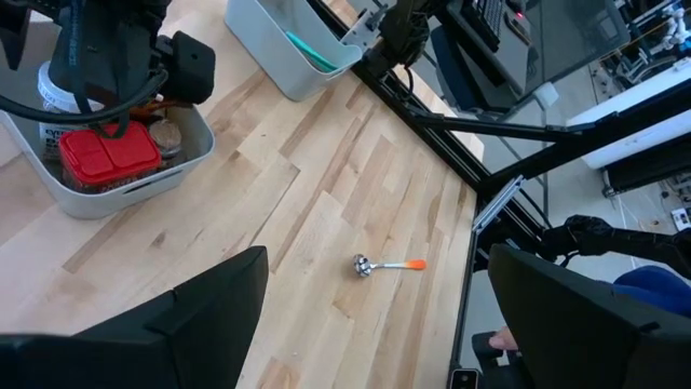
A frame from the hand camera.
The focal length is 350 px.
Should the camera pan left to bring the red lidded box located at <106, 157> to the centre of the shot? Yes.
Should a planner that only sees the right half of the picture be able to grasp the red lidded box located at <106, 157>? No.
